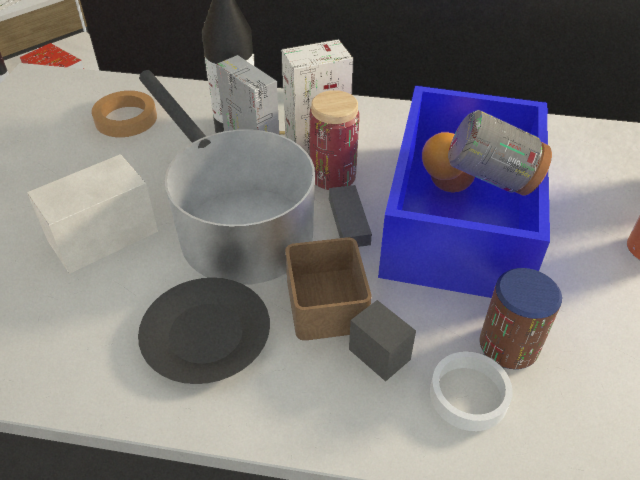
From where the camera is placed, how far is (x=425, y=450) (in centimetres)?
70.9

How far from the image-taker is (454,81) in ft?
4.85

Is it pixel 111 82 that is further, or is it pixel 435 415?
pixel 111 82

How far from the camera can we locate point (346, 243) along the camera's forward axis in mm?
852

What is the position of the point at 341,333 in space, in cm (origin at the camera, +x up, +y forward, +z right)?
(-11.8, 81.2, 2.7)

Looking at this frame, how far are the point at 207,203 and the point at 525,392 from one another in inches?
20.76

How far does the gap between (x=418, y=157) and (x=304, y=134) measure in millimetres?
196

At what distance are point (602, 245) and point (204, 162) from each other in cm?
59.1

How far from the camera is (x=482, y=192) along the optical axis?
39.52 inches

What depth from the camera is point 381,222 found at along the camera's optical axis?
960 mm

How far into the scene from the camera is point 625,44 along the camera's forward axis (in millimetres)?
1351

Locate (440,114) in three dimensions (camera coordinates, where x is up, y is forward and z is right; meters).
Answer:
(0.198, 1.012, 0.190)

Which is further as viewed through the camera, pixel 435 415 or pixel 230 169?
pixel 230 169

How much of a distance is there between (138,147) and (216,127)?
5.35 inches

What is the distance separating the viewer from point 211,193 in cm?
98.2

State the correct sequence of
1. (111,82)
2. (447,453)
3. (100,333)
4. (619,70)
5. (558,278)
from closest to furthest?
(447,453), (100,333), (558,278), (111,82), (619,70)

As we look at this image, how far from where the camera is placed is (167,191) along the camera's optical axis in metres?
0.83
